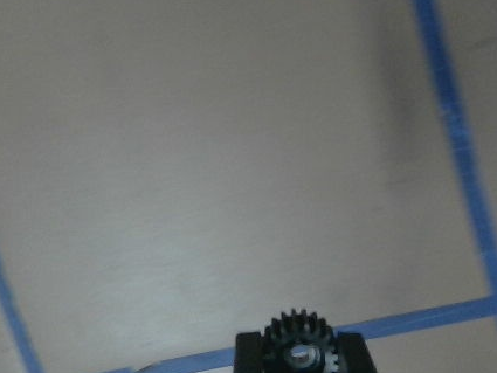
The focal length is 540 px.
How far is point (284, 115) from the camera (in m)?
0.253
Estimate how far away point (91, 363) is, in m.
0.290
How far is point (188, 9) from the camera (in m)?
0.249
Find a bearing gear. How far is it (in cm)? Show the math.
Position in the image: (301, 359)
Edges: (263, 352), (336, 352)
Apparent size = 336 - 263 = 73 px
Physical size ~ 1.9 cm
Depth = focal length * physical size / apparent size = 540 * 1.9 / 73 = 14.1 cm
